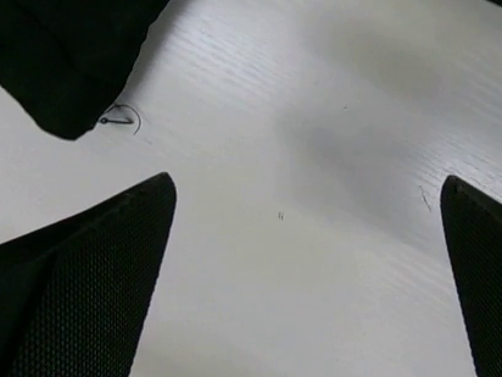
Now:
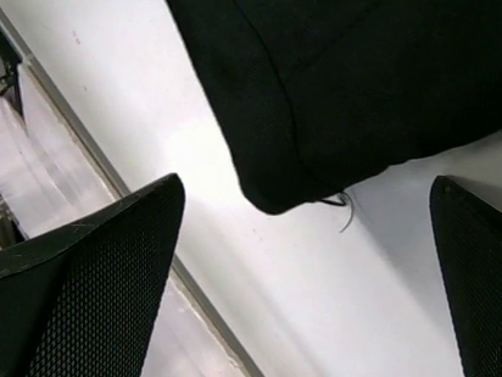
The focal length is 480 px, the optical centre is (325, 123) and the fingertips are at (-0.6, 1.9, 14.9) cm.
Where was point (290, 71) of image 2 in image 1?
[49, 15]
